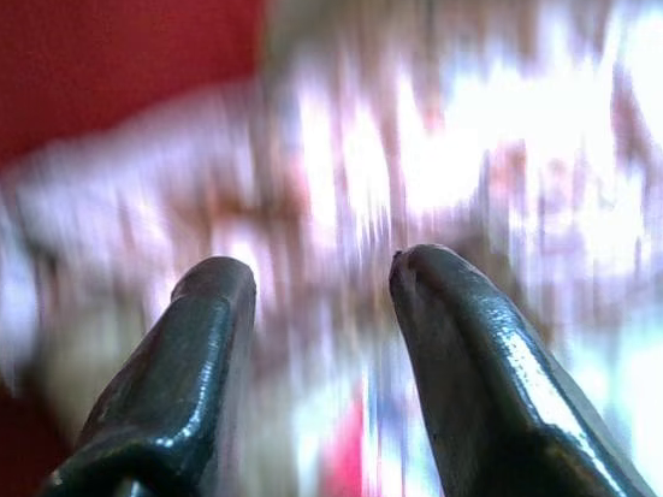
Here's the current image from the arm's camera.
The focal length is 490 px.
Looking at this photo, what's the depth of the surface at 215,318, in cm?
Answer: 6.9 centimetres
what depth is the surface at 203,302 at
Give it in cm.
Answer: 7.2 centimetres
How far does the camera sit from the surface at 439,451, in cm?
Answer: 7.7 centimetres
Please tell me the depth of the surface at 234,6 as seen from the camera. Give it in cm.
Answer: 79.6 centimetres
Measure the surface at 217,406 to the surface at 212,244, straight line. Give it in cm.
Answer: 58.1 centimetres
